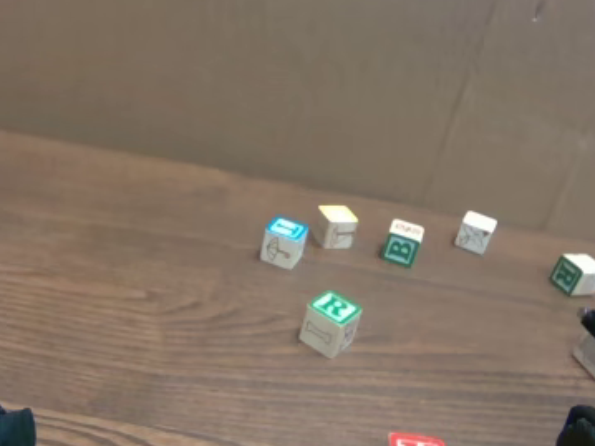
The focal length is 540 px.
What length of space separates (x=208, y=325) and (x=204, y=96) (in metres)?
0.309

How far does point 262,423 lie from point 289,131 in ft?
1.215

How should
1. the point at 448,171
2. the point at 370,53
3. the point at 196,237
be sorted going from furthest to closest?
the point at 448,171, the point at 370,53, the point at 196,237

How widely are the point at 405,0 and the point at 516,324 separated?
321mm

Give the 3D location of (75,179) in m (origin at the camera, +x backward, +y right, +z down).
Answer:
(-0.526, -0.221, -0.043)

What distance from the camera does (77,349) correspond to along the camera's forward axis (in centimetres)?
32.9

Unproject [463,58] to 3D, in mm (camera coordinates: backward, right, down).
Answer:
(-559, 166, -165)

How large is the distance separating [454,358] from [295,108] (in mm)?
321

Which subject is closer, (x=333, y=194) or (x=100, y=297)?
(x=100, y=297)

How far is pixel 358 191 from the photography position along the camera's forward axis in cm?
63.5

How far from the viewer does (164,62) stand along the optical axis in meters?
0.582

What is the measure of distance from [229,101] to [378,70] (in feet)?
0.535

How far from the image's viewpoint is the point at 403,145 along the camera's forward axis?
0.605 metres

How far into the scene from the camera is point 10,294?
0.359 metres

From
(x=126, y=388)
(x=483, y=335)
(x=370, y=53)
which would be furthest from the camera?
(x=370, y=53)

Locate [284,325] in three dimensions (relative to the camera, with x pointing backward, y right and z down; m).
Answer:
(-0.392, -0.010, 0.075)

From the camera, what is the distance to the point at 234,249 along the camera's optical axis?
0.471 metres

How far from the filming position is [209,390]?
0.321m

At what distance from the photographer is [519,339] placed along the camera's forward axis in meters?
0.437

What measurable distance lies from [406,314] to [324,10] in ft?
1.022

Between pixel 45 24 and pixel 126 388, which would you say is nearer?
pixel 126 388

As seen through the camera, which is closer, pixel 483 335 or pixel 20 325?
pixel 20 325

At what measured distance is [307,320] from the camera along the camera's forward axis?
37.4 cm
